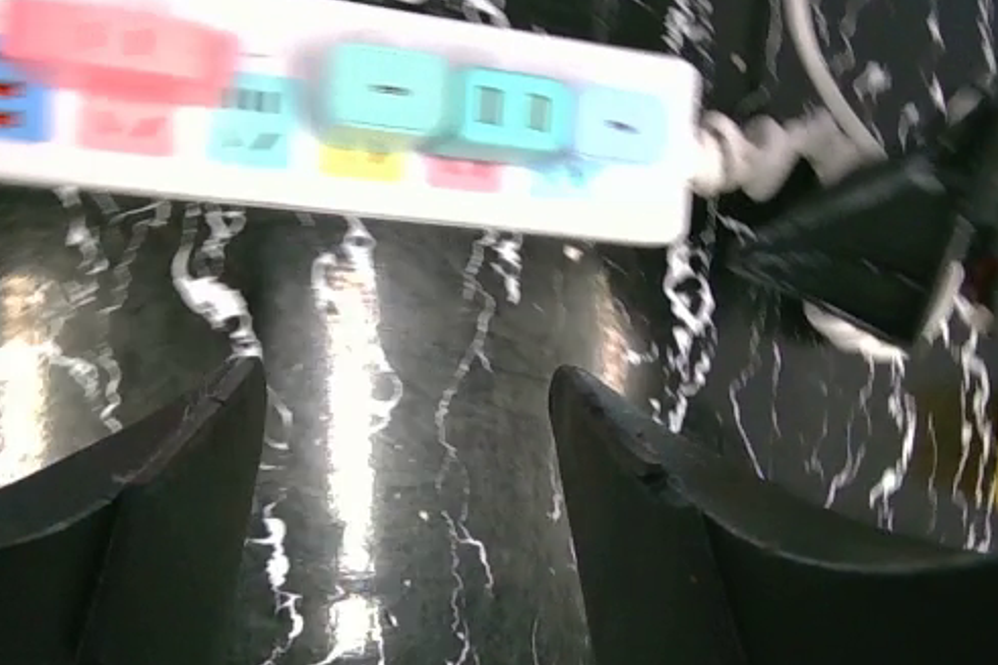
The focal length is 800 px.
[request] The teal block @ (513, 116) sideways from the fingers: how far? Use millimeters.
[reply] 33 right
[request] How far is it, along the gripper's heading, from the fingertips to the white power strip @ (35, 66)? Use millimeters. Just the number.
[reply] 115
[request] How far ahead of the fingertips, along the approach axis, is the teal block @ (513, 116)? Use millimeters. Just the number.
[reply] 134
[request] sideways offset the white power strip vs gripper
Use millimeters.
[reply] 112 left
